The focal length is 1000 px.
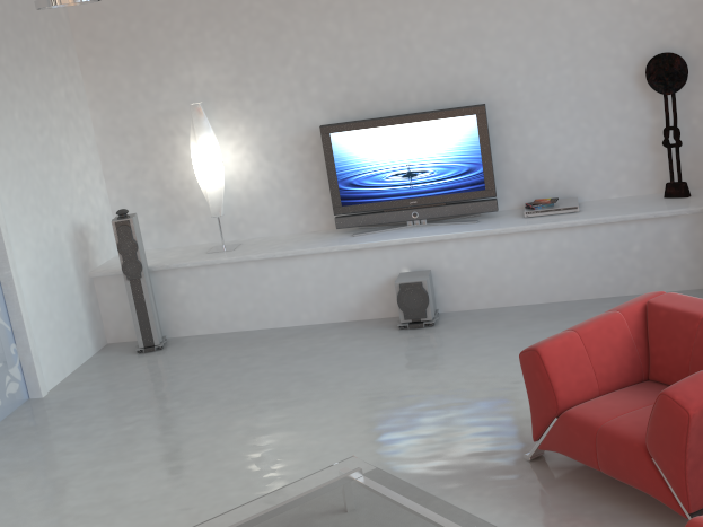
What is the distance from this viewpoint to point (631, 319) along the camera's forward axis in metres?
5.18

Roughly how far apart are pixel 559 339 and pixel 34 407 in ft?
13.6

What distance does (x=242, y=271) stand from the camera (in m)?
8.26

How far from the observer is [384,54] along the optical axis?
26.8 feet

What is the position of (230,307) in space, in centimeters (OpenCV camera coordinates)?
(-100, 37, 836)

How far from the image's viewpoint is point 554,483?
16.4ft

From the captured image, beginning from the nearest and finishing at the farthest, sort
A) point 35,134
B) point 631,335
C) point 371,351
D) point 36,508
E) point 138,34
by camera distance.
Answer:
1. point 631,335
2. point 36,508
3. point 371,351
4. point 35,134
5. point 138,34

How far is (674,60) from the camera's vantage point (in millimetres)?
7486

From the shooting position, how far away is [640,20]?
303 inches

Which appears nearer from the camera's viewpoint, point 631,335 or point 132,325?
point 631,335

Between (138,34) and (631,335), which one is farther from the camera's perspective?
(138,34)

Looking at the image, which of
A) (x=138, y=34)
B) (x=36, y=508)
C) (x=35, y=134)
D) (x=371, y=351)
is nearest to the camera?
(x=36, y=508)

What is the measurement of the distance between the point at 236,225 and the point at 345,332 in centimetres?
157

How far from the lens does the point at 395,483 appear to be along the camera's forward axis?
15.2ft

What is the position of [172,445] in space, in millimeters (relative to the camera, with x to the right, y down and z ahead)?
(-1114, 1130, 6276)

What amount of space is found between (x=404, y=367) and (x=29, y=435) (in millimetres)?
2577

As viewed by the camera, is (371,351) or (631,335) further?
(371,351)

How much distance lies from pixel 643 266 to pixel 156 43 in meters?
4.41

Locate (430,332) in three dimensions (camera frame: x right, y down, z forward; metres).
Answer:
(0.60, 0.52, 7.59)

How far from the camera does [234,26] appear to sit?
328 inches

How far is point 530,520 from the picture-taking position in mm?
4687

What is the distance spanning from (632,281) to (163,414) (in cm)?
365

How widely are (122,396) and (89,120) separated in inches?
107
